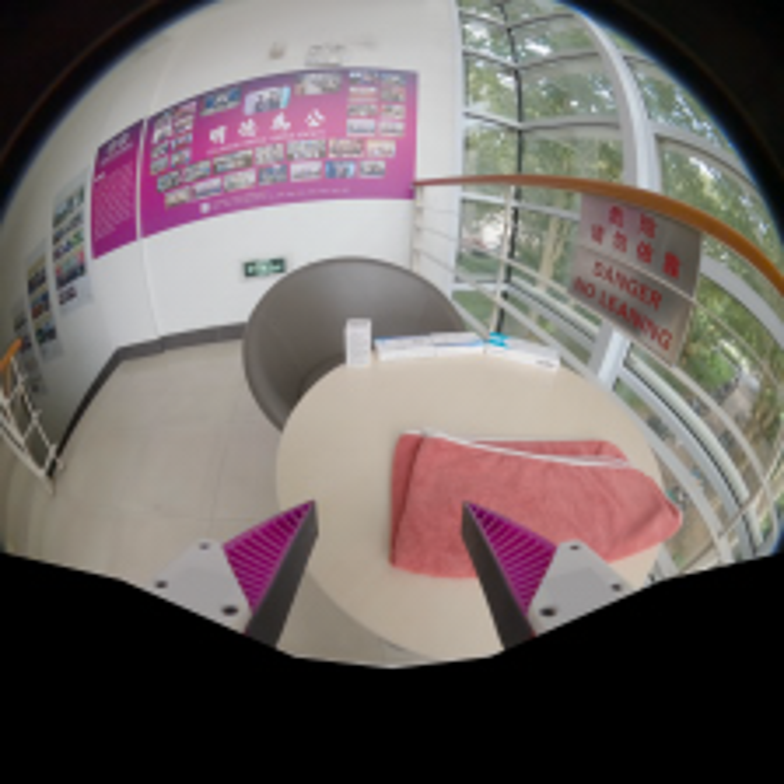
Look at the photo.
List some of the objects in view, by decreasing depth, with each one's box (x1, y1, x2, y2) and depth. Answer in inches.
1. gray chair: [242, 259, 466, 430], 40.7 in
2. toothpaste box: [486, 332, 560, 371], 23.5 in
3. toothpaste box: [430, 332, 483, 357], 23.3 in
4. toothpaste box: [374, 336, 434, 360], 22.5 in
5. small white box: [346, 318, 371, 368], 20.2 in
6. red towel: [392, 434, 679, 578], 11.8 in

